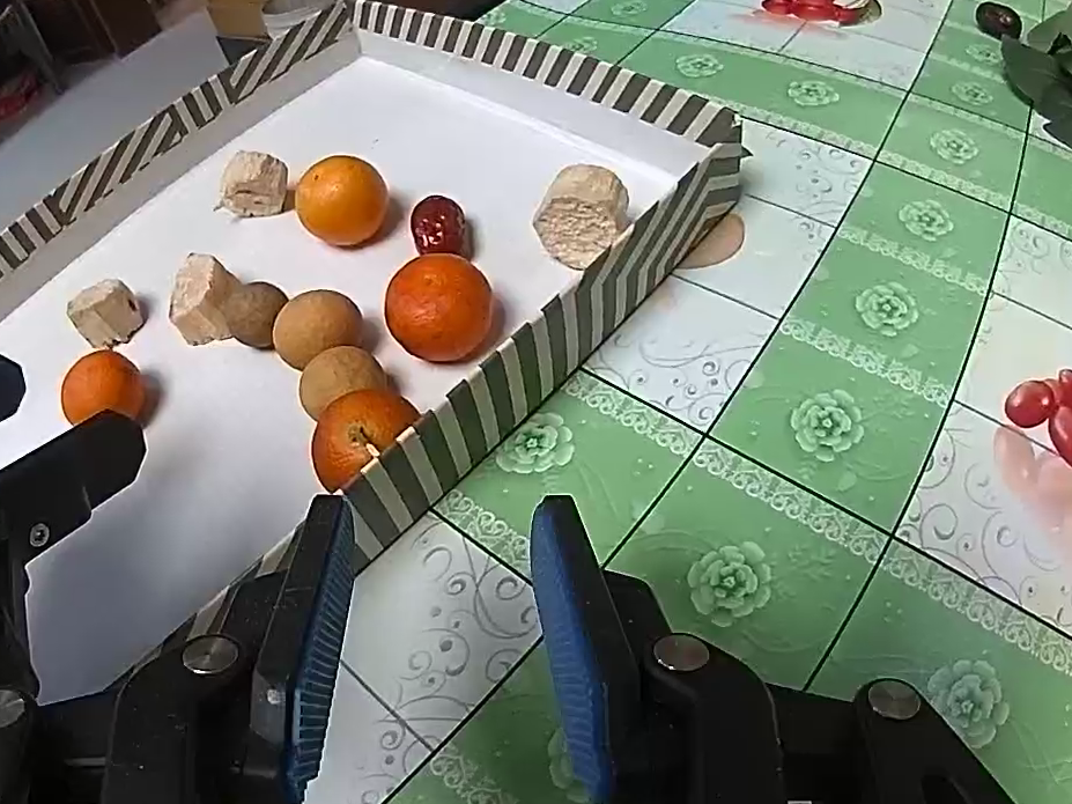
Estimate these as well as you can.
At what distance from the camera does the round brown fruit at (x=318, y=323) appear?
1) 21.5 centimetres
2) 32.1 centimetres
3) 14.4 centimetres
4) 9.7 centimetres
1
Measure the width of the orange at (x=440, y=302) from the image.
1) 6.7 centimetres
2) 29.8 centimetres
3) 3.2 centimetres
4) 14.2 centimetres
3
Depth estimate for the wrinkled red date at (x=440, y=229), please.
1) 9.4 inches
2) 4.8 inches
1
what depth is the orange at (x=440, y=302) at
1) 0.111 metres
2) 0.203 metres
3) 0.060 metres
2
